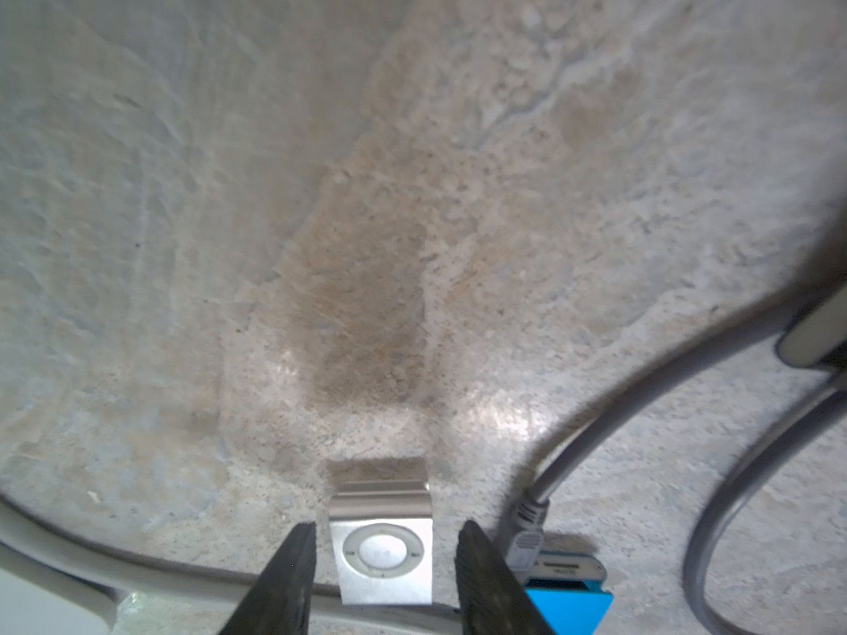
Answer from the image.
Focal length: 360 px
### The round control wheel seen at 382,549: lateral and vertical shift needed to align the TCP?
0.1 cm left and 1.0 cm down.

